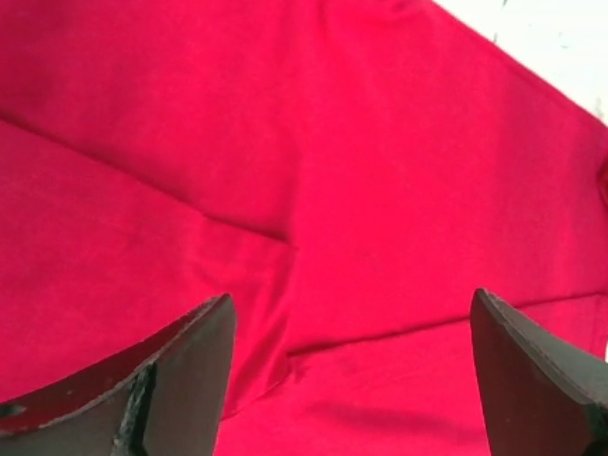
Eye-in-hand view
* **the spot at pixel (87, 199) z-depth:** 22.9 centimeters
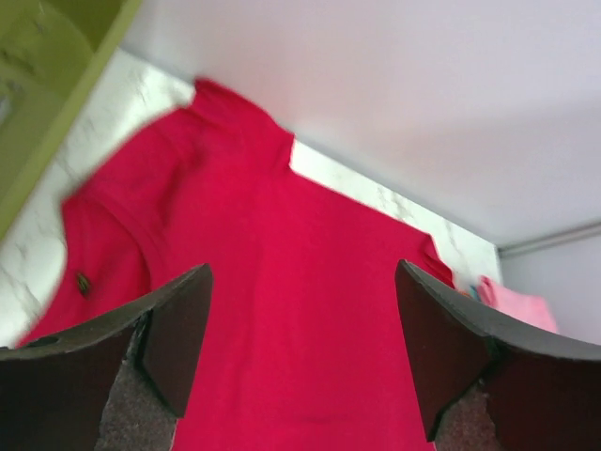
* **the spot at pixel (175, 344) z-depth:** 10.7 centimeters
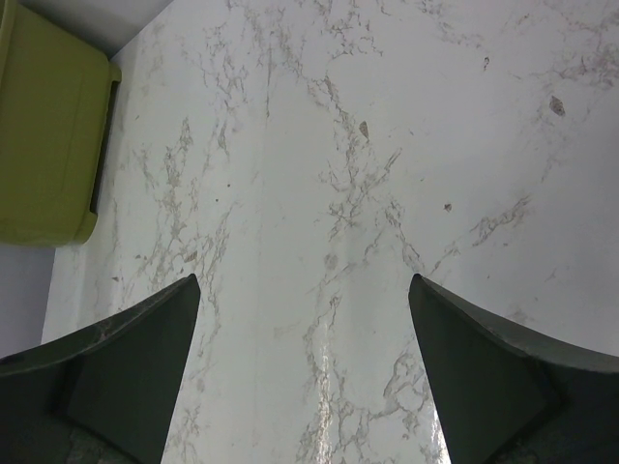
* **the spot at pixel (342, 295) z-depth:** 28.1 centimeters
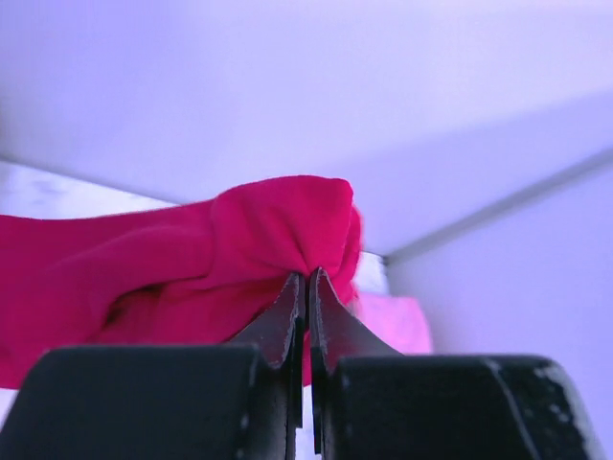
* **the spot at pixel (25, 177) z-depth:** 55.1 centimeters
